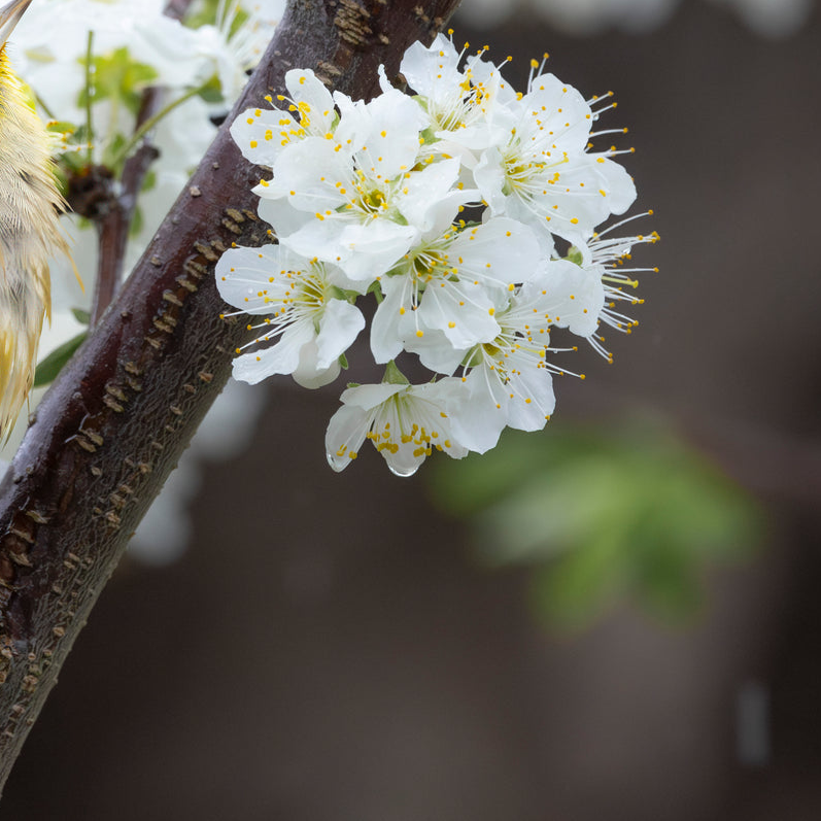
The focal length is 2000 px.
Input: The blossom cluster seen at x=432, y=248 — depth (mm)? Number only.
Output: 254
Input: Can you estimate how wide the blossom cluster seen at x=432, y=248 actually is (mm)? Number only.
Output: 51
